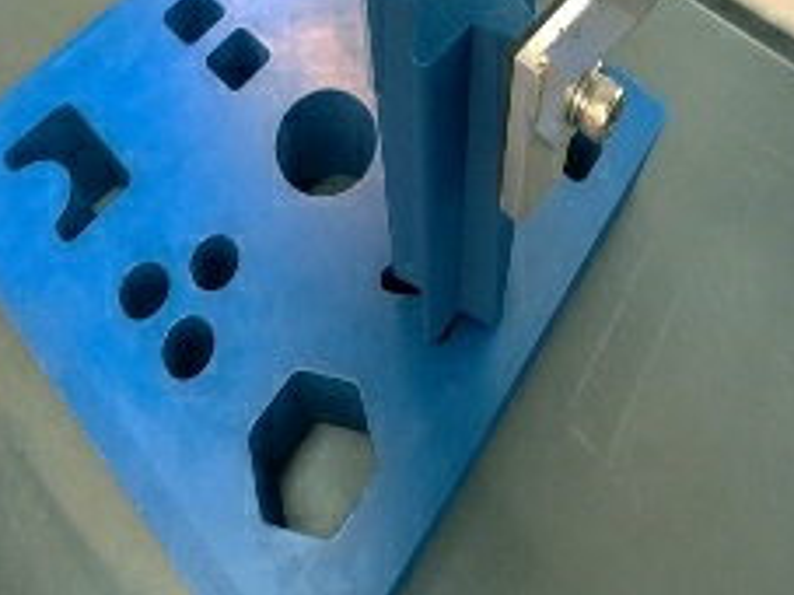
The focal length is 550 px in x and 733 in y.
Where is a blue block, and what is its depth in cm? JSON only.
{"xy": [194, 250], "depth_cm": 21.3}
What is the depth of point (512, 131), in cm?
11.7
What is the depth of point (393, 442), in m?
0.187
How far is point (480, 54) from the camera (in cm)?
11.8
